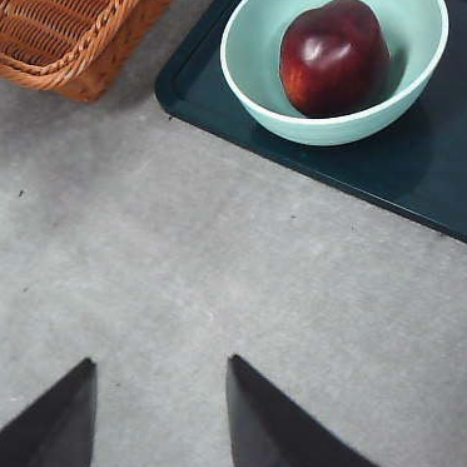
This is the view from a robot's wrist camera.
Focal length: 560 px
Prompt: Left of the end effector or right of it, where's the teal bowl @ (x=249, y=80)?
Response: The teal bowl @ (x=249, y=80)? right.

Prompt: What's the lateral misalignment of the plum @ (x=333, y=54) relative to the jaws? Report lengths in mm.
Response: 95 millimeters right to line up with the plum @ (x=333, y=54).

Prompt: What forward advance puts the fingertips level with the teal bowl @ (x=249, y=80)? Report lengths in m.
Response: Roughly 0.252 meters ahead of the tips.

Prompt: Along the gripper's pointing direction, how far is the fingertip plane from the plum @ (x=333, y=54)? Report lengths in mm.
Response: 221 millimeters.

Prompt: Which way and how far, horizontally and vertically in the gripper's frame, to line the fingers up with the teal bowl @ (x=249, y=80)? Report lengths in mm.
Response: The alignment correction needed for the teal bowl @ (x=249, y=80) in the gripper's frame is 55 millimeters right and 38 millimeters up.

